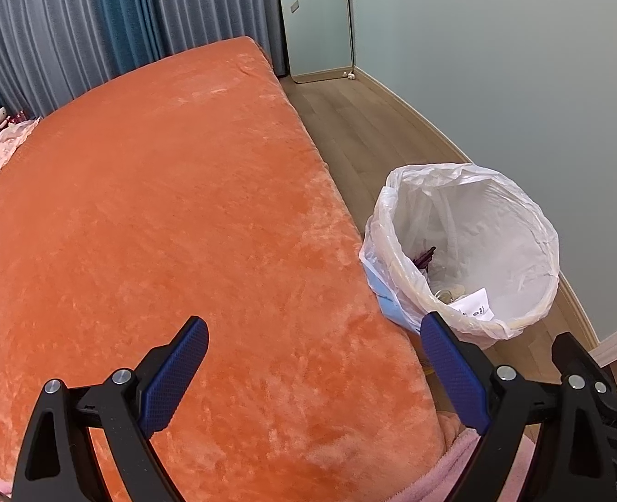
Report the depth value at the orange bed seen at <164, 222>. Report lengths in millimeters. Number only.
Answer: 374
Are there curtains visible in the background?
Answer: Yes, curtains are visible in the background.
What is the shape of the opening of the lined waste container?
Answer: Round
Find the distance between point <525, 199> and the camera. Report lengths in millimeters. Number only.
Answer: 312
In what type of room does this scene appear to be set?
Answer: A bedroom
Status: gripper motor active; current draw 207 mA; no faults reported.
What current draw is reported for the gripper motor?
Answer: The reported current draw is 207 mA.
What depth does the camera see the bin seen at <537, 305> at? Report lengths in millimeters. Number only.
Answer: 230
